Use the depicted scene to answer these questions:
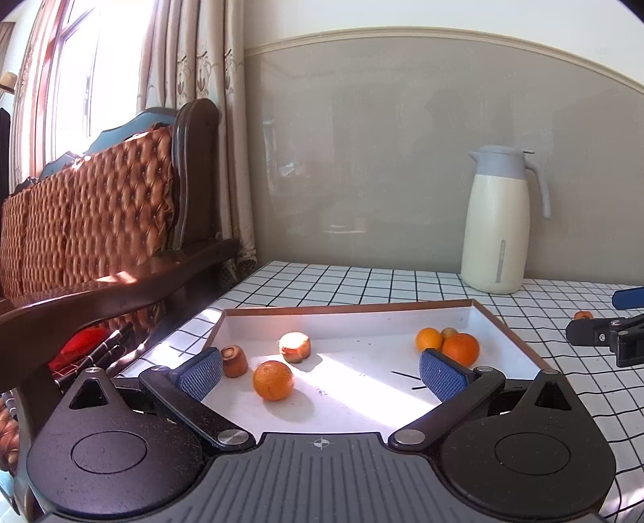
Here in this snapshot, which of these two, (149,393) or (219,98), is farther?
(219,98)

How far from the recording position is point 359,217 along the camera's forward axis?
2.193 ft

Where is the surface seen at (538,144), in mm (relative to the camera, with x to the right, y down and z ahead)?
(482, -298, 494)

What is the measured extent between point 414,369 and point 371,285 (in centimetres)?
26.2

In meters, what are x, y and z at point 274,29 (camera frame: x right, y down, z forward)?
(-0.124, -0.643, 0.574)

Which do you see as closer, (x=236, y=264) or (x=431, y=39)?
(x=431, y=39)

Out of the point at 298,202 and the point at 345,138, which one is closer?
the point at 345,138

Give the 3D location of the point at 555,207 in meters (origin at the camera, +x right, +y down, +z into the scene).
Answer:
(0.536, -0.163, 0.524)

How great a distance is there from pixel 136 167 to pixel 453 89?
28.96 inches

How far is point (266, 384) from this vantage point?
0.853ft

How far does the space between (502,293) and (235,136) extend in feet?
2.184

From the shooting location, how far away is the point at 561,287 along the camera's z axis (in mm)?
513

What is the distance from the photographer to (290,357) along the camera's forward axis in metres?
0.327

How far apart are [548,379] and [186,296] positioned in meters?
0.590

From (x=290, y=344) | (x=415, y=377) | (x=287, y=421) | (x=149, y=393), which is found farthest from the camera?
(x=290, y=344)

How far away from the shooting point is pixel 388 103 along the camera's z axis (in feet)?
1.861

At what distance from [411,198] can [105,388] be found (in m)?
0.647

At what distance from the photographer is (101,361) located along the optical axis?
0.460 meters

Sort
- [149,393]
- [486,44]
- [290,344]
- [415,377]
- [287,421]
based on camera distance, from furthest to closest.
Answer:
[486,44] > [290,344] > [415,377] > [287,421] > [149,393]

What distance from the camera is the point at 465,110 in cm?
52.4

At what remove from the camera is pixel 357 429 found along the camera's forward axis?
9.33 inches

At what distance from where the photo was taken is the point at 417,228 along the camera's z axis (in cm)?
63.9
